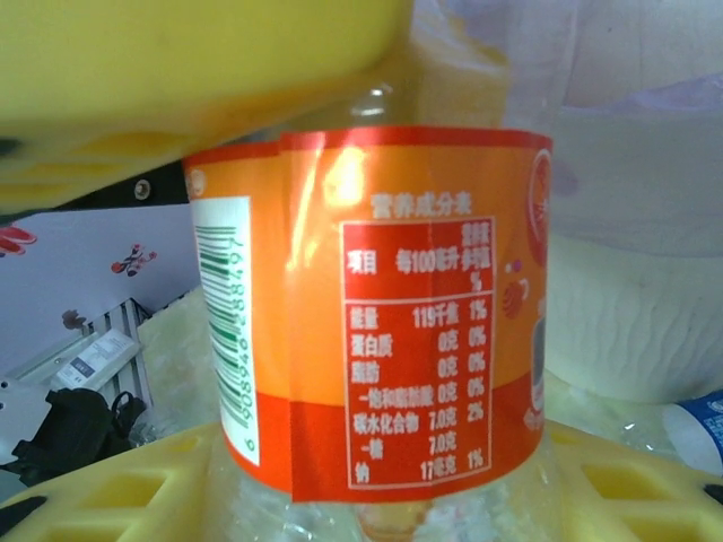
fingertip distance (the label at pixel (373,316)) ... 49 mm
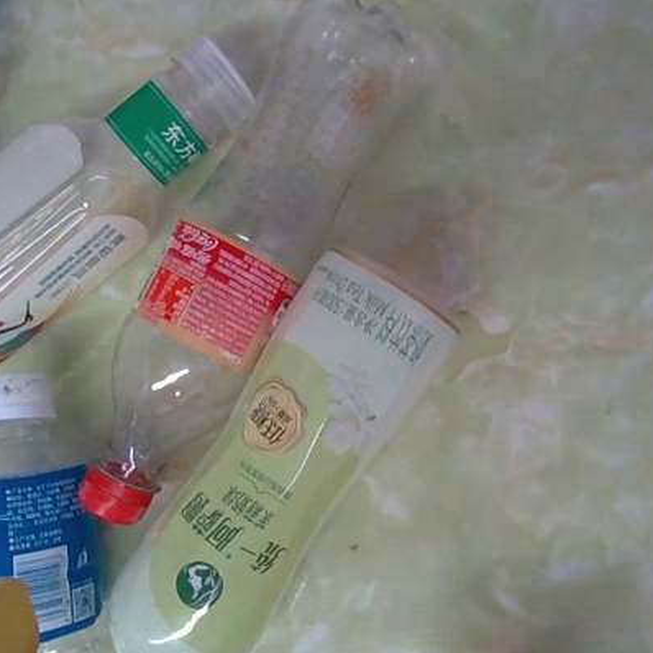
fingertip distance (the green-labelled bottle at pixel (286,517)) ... 151 mm
